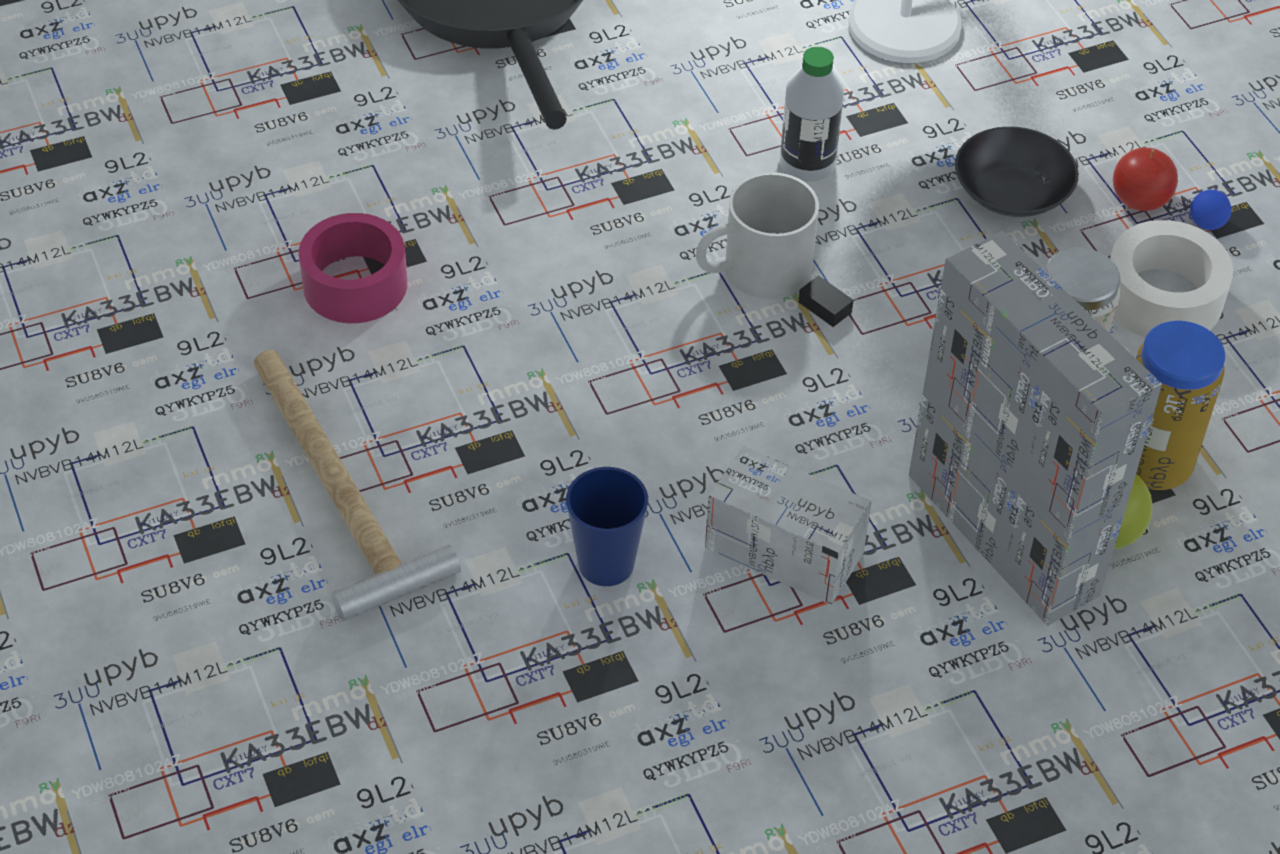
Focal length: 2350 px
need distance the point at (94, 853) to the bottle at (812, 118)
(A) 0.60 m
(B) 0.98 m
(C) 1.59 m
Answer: B
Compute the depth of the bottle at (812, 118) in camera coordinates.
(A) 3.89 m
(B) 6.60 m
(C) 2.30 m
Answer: C
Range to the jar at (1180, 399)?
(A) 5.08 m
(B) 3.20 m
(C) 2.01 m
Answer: C
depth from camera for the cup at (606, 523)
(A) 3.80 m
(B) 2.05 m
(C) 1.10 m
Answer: B
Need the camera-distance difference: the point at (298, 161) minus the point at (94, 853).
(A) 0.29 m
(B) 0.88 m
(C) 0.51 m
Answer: C
